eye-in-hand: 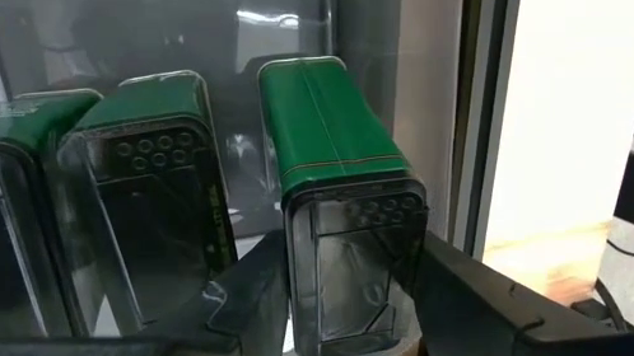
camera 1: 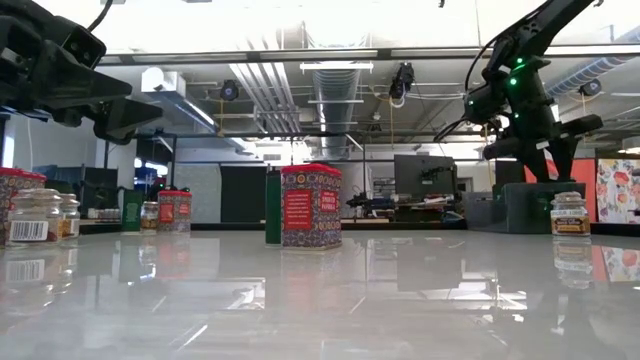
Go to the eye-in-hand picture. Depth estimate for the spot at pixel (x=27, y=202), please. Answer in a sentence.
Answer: Along the camera's viewing axis, the spot at pixel (x=27, y=202) is 8.7 cm out.
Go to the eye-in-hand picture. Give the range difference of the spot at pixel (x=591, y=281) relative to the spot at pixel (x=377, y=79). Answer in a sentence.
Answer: Depth-wise, the spot at pixel (x=591, y=281) exceeds the spot at pixel (x=377, y=79) by 11.0 cm.
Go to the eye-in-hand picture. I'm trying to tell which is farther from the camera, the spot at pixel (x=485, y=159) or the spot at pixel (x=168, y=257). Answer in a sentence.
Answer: Given the spot at pixel (x=485, y=159) and the spot at pixel (x=168, y=257), the farther one from the lens is the spot at pixel (x=485, y=159).
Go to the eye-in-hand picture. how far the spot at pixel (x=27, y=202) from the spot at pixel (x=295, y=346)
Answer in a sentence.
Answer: The Euclidean distance from the spot at pixel (x=27, y=202) to the spot at pixel (x=295, y=346) measures 6.9 cm.
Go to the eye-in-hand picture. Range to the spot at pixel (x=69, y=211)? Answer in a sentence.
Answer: From the lens, the spot at pixel (x=69, y=211) is about 9.8 cm away.
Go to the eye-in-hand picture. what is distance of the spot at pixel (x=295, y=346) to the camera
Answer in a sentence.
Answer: The depth of the spot at pixel (x=295, y=346) is 10.2 cm.
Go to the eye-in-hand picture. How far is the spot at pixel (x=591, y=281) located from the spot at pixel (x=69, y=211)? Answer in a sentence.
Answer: Measured in 3D, the distance from the spot at pixel (x=591, y=281) to the spot at pixel (x=69, y=211) is 32.1 cm.
